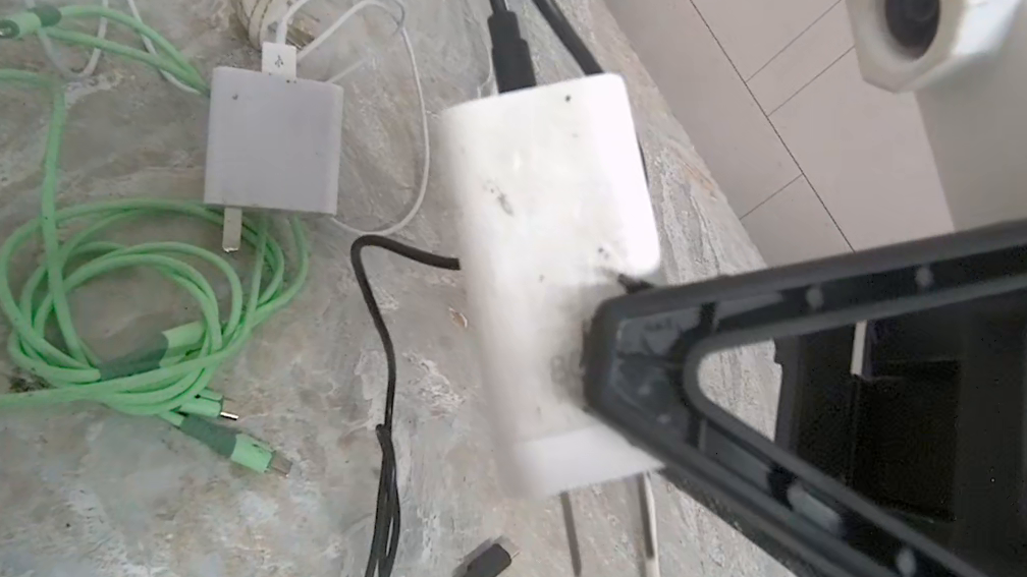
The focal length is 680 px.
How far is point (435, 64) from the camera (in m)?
0.436
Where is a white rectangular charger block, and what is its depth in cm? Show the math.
Position in the image: (541, 149)
Edge pixels: (468, 306), (658, 268)
Apparent size = √((658 − 468)² + (306 − 268)²) = 194 px
True size ≈ 3.0 cm
Distance = focal length × true size / apparent size = 680 × 3.0 / 194 = 10.5 cm
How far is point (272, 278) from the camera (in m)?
0.284
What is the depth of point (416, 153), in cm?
38.5
